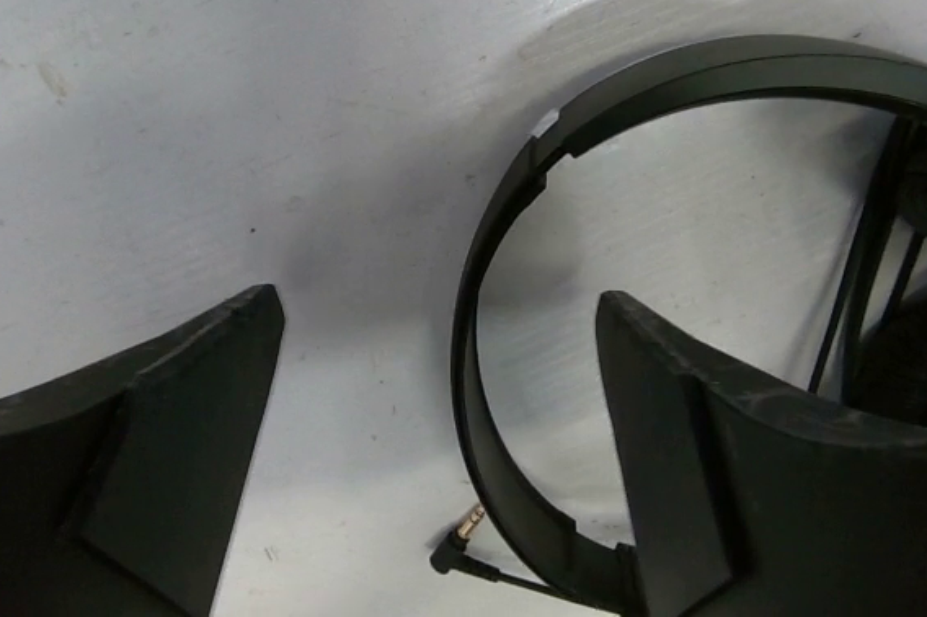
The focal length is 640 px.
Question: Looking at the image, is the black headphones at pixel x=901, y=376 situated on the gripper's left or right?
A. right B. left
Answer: A

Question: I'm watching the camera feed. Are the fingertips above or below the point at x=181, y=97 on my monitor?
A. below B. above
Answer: A

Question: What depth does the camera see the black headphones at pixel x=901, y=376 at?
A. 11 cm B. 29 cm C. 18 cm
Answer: C

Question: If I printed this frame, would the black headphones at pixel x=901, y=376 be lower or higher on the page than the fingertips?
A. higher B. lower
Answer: B

